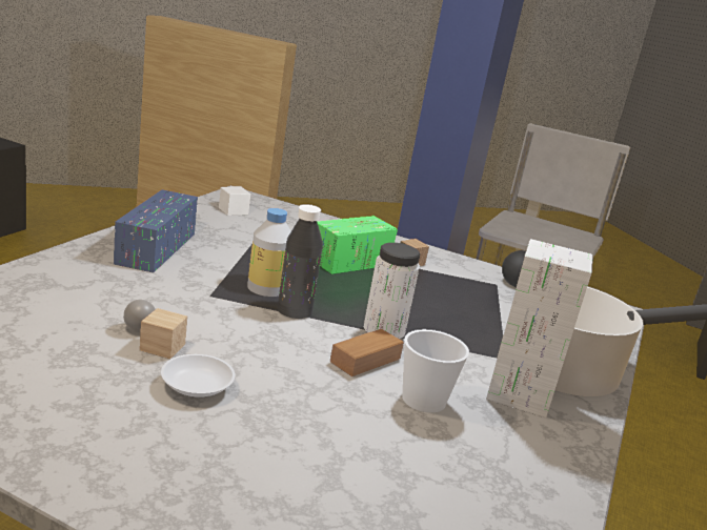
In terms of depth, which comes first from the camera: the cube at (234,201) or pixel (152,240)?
pixel (152,240)

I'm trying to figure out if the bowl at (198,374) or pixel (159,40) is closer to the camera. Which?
bowl at (198,374)

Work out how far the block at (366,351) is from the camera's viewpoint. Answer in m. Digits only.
0.949

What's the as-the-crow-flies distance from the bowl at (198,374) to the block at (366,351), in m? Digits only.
0.218

